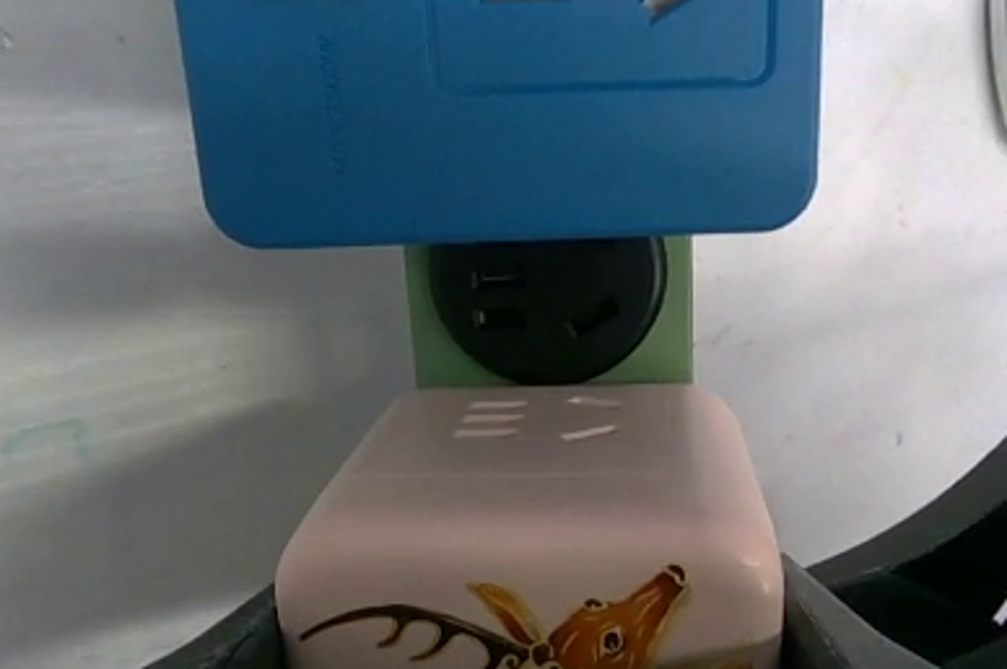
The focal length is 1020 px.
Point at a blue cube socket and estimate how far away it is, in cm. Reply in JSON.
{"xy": [489, 6], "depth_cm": 10.1}
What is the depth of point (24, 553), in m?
0.164
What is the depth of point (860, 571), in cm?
21.3
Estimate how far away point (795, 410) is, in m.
0.299
